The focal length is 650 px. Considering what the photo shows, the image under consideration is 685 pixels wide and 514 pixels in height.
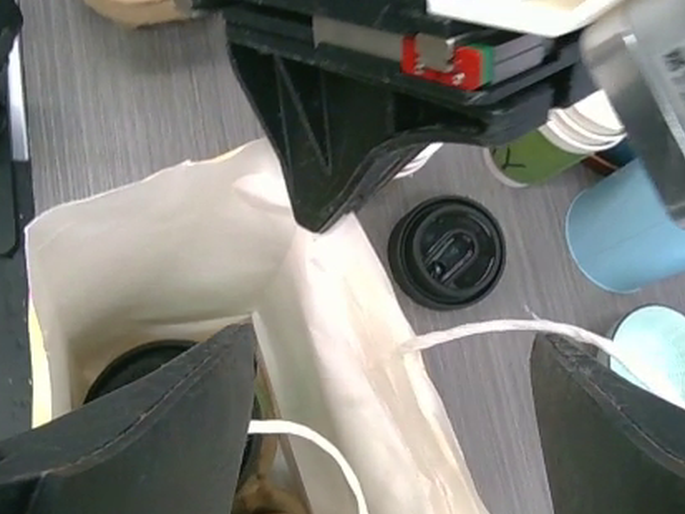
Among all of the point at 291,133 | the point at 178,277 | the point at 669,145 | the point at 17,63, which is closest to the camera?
the point at 669,145

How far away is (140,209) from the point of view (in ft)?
0.786

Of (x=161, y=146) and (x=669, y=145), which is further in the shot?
(x=161, y=146)

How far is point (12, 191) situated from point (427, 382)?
0.348m

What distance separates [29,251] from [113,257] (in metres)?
0.059

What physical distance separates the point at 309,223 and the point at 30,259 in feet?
0.300

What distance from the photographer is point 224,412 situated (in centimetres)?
12.8

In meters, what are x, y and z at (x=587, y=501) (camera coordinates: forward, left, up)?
(0.102, -0.040, -0.040)

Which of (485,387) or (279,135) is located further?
(485,387)

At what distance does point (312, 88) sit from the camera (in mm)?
197

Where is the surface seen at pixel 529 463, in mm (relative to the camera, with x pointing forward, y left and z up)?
(504, -150, -165)

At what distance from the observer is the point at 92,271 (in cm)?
26.2

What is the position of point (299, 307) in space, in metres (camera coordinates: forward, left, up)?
(0.308, 0.020, -0.024)

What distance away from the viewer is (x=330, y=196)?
0.222m

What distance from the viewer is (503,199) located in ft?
1.875

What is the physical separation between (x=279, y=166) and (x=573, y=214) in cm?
40.9

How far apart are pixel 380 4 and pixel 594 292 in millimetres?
495

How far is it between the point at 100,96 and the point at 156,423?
45.8cm

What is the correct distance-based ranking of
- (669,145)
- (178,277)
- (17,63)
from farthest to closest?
(17,63), (178,277), (669,145)

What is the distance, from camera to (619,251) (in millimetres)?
523

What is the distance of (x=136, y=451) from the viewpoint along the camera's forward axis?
0.286 ft

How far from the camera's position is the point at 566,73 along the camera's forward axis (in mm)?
152

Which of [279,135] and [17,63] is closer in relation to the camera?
[279,135]
